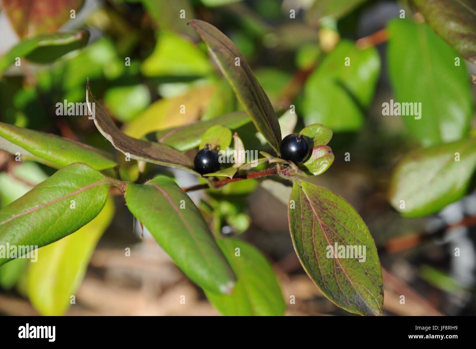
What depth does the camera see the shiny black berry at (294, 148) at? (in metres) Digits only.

0.115

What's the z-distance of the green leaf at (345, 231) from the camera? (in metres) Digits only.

0.120

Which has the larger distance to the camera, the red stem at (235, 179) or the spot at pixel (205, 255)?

red stem at (235, 179)

